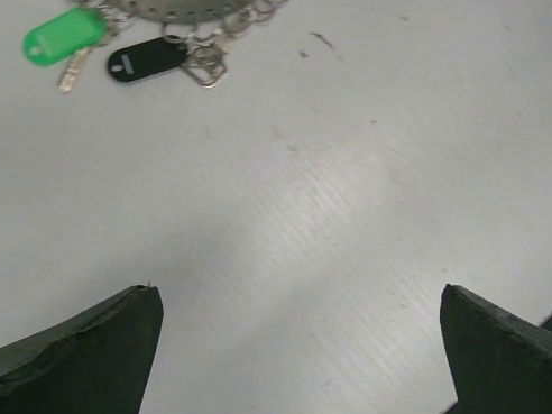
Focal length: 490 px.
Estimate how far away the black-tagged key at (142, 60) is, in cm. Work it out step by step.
Actual size ≈ 4.7 cm
Edges: (108, 72), (186, 46)
Apparent size = √((186 − 108)² + (72 − 46)²) = 82 px
Depth = focal length × actual size ÷ apparent size = 490 × 4.7 ÷ 82 = 28.1 cm
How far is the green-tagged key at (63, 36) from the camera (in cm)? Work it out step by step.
Actual size ≈ 4.7 cm
Edges: (26, 55), (101, 18)
Apparent size = √((101 − 26)² + (55 − 18)²) = 84 px
Depth = focal length × actual size ÷ apparent size = 490 × 4.7 ÷ 84 = 27.4 cm
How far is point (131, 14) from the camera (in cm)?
28.3
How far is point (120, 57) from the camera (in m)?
0.277
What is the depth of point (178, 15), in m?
0.287
